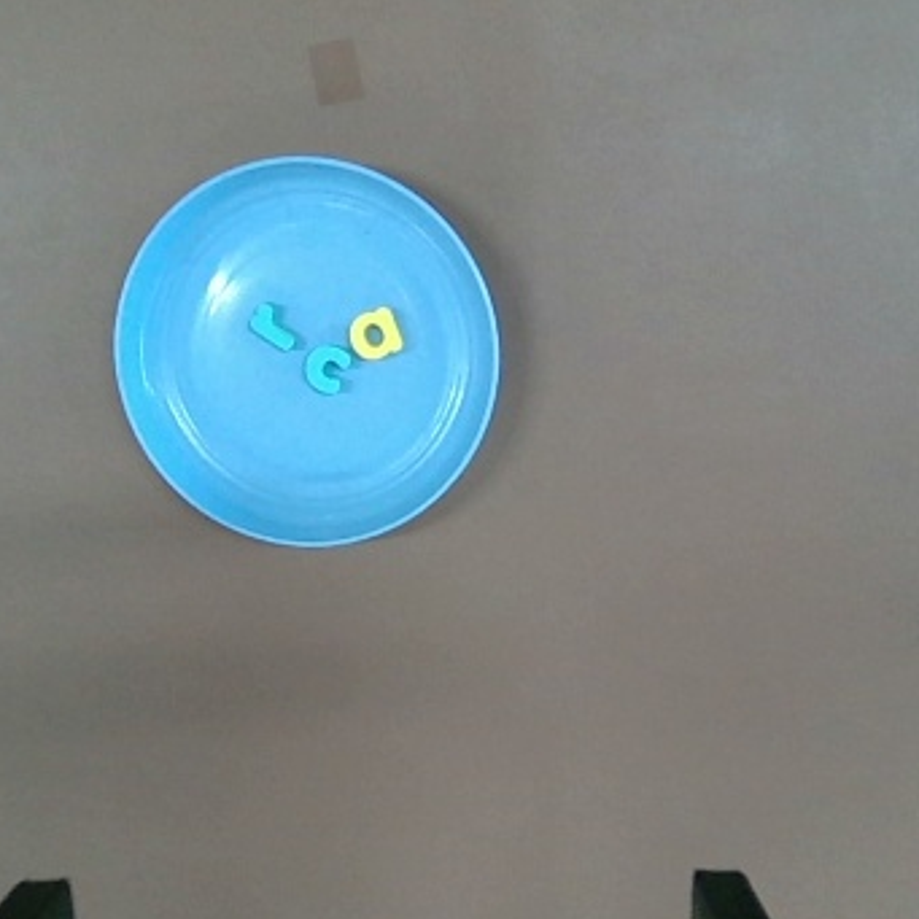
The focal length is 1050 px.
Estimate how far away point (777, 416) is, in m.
0.550
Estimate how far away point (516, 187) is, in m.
0.534
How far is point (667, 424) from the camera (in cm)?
55.4
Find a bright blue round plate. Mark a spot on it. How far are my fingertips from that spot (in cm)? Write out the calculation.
Where the fingertips would meet: pixel (390, 899), depth ≈ 16.4 cm
Bright blue round plate: pixel (305, 346), depth ≈ 55.0 cm
Forward = object depth − fingertip depth = 55.0 − 16.4 = 38.6 cm
Right of the fingertips ≈ -6.9 cm
Down from the fingertips ≈ -14.6 cm
Distance = √(forward² + right² + down²) = √(38.6² + (-6.9)² + (-14.6)²) = 41.8 cm
